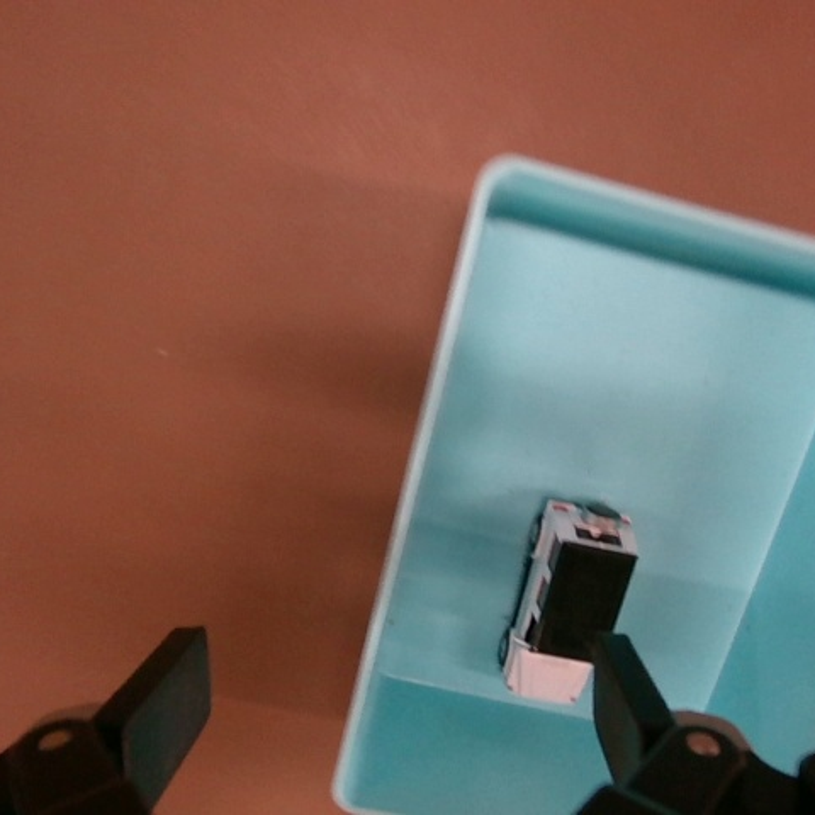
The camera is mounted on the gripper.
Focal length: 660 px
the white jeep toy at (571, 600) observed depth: 35 centimeters.
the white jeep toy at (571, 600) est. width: 5 centimeters.
